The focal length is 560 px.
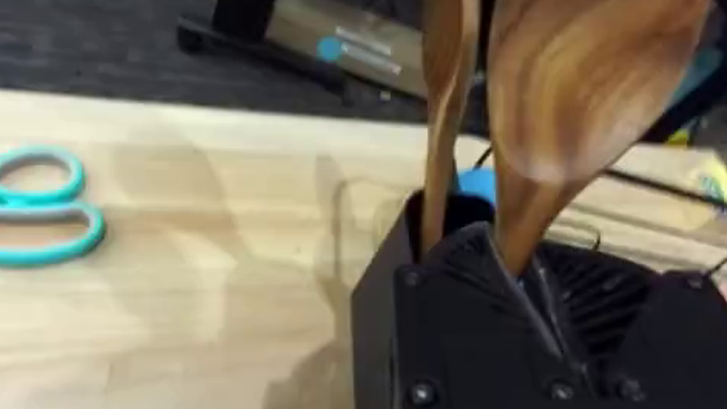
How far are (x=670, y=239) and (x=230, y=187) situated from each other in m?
0.452

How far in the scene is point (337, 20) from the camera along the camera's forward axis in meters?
1.849

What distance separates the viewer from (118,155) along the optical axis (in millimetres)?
378

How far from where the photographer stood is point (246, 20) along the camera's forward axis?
1620 mm

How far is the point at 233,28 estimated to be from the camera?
1642 millimetres

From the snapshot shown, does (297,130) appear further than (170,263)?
Yes

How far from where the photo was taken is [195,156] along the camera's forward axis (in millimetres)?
401

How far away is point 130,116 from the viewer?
0.399 metres

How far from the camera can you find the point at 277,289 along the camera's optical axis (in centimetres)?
36.7

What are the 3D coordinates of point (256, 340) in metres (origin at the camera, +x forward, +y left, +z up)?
(0.343, 0.064, -0.082)

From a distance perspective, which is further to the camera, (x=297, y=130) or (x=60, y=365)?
(x=297, y=130)

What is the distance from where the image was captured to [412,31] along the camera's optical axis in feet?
6.520

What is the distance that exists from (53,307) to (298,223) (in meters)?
0.159

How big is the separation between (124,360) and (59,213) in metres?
0.093

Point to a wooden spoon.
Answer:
[590,64]

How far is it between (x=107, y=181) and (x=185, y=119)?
79 mm

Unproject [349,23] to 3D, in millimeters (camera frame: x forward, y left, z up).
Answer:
(1865, 45, 599)

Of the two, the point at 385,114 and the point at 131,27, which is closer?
the point at 131,27
